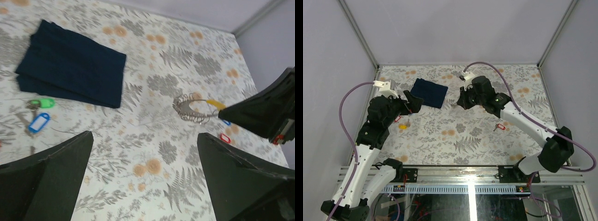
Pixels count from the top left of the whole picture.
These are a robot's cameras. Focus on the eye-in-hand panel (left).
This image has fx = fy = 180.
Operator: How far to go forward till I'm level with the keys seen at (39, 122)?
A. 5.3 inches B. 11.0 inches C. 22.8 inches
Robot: A.
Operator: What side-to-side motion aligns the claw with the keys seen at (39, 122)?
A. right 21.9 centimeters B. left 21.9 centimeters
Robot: B.
